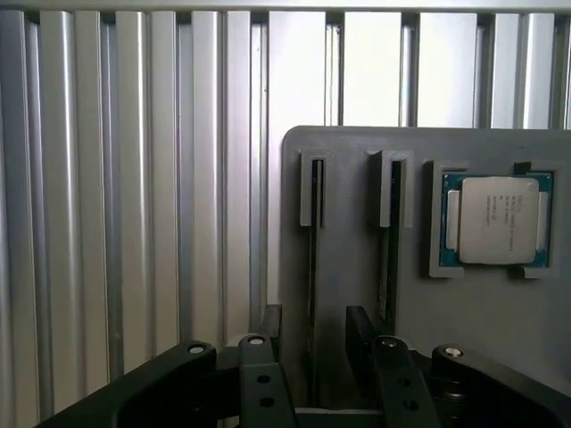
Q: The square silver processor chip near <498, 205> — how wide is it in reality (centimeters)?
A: 3.7 centimeters
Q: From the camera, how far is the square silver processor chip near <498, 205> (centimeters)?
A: 16.7 centimeters
